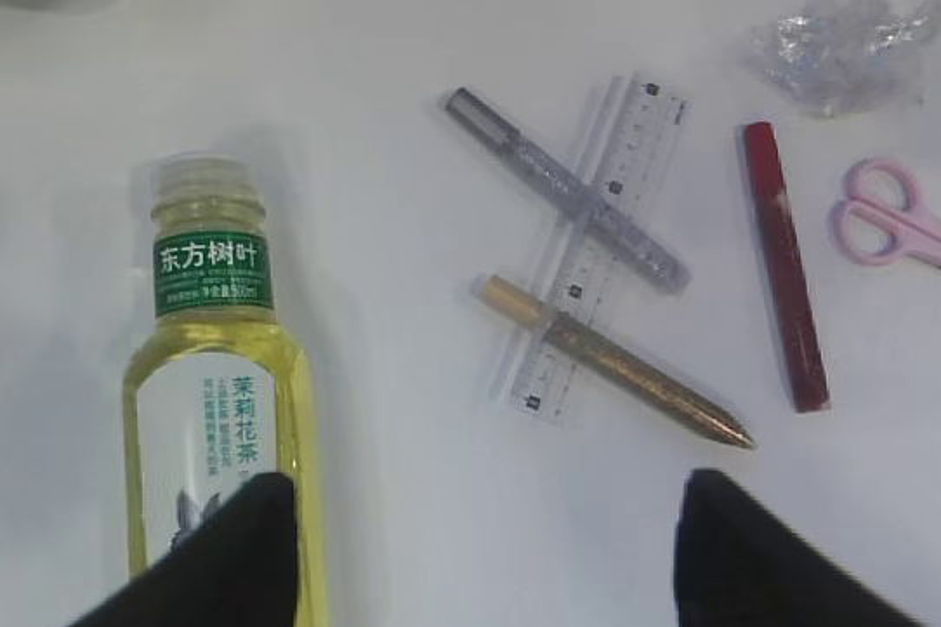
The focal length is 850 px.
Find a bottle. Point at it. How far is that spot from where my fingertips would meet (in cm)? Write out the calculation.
Where the fingertips would meet: pixel (489, 530), depth ≈ 12.0 cm
Bottle: pixel (216, 398), depth ≈ 27.8 cm
Ahead = object depth - fingertip depth = 27.8 - 12.0 = 15.8 cm
Right of the fingertips ≈ -8.6 cm
Down from the fingertips ≈ -0.1 cm
Distance = sqrt(ahead^2 + right^2 + down^2) = sqrt(15.8^2 + (-8.6)^2 + (-0.1)^2) = 18.0 cm
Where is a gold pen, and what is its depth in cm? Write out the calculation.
Location: (683, 403)
Opposite edges: (483, 283), (753, 448)
Size in pixels = sqrt((753 - 483)^2 + (448 - 283)^2) = 316 px
Actual size ≈ 13.2 cm
Depth = focal length * actual size / size in pixels = 850 * 13.2 / 316 = 35.5 cm
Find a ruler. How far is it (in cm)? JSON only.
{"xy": [643, 132], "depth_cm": 37.6}
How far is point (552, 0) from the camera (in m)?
0.40
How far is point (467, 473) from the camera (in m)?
0.35
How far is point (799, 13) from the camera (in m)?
0.41
